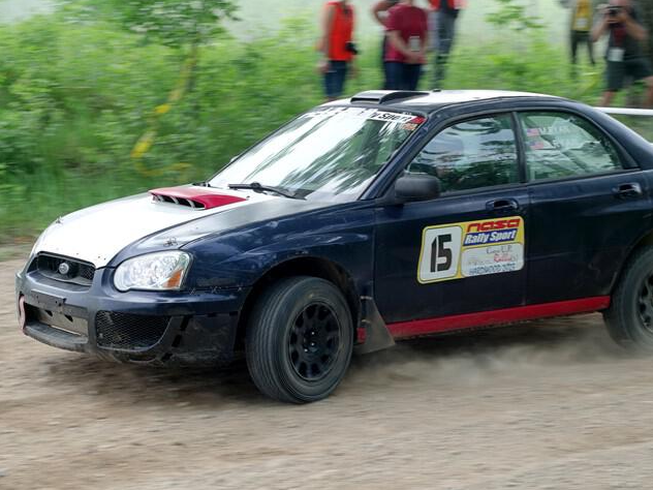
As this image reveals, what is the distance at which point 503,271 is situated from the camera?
262 inches

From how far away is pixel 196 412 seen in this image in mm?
6014

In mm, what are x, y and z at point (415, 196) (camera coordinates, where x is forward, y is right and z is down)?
(6233, 474, -255)

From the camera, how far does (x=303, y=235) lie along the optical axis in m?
6.05

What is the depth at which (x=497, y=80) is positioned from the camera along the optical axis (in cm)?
1467

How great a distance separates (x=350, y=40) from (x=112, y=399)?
7.56 metres

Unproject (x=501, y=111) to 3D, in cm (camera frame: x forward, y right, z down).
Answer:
(687, 102, -78)

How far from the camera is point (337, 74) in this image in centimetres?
1298

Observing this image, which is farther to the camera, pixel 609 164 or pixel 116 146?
pixel 116 146

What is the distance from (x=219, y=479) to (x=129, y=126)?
26.0 ft

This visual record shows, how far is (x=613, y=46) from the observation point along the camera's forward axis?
13.4 m

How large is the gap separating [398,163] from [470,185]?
0.47m

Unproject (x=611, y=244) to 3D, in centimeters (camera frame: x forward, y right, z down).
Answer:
(707, 171, 0)

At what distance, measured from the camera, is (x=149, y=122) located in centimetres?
1264

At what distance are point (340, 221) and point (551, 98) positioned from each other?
1.78m

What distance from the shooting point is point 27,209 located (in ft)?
36.4

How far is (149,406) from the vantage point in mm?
6091

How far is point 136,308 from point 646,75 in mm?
9391

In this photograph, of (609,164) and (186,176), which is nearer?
(609,164)

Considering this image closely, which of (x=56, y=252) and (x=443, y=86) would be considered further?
(x=443, y=86)

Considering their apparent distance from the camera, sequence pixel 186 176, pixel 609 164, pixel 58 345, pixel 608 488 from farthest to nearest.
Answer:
pixel 186 176 → pixel 609 164 → pixel 58 345 → pixel 608 488

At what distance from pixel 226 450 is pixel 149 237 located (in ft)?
3.99

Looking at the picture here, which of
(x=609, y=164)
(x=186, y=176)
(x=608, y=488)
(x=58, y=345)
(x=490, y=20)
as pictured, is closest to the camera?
(x=608, y=488)
